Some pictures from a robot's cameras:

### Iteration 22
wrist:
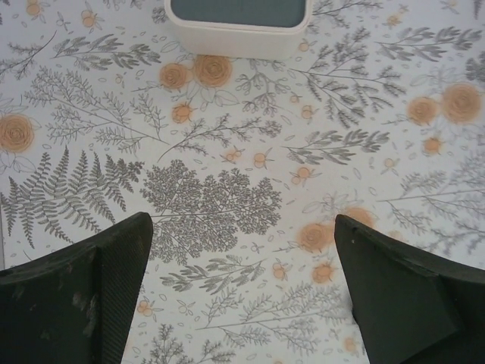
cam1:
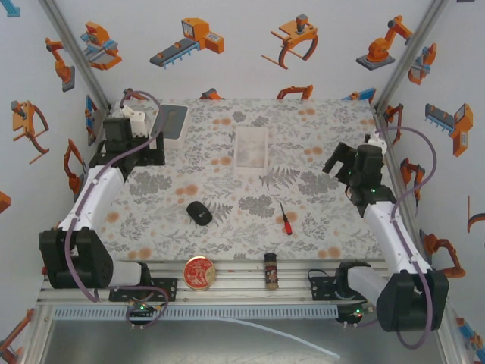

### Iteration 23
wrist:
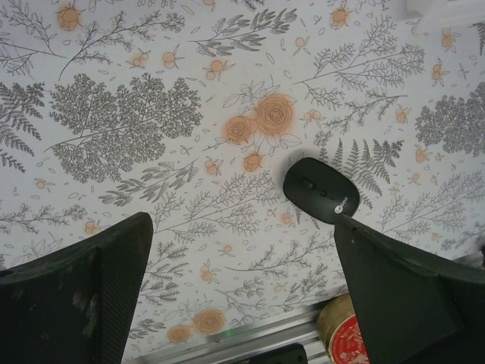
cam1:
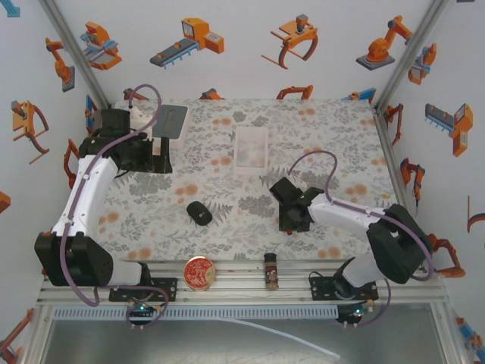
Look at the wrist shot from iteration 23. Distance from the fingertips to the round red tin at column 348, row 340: 0.319 m.
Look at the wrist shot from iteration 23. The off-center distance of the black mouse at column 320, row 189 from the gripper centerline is 0.086 m right.
